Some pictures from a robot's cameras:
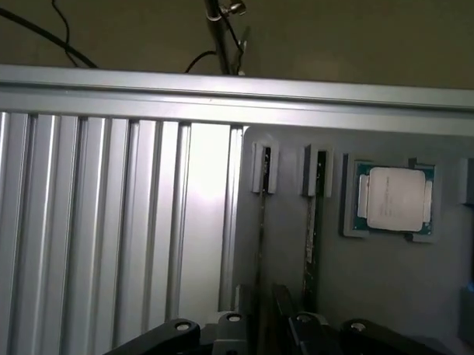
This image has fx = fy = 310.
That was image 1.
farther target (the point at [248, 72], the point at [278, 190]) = The point at [248, 72]
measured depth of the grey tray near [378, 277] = 21.5 cm
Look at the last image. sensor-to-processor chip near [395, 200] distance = 20.5 cm
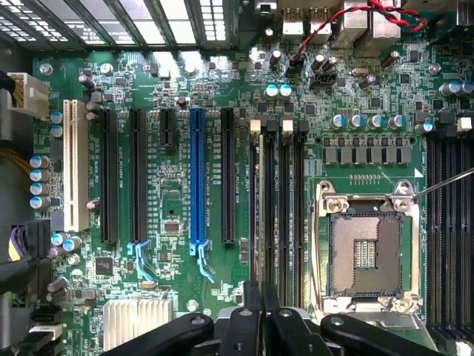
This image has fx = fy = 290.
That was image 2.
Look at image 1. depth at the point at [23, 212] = 23.5 cm
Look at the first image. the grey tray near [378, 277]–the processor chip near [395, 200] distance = 5.7 cm
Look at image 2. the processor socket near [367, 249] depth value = 20.3 cm
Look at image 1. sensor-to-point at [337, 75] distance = 108.6 cm
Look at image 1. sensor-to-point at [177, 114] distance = 23.3 cm
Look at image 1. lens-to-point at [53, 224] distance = 23.3 cm
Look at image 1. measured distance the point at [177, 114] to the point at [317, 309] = 17.6 cm
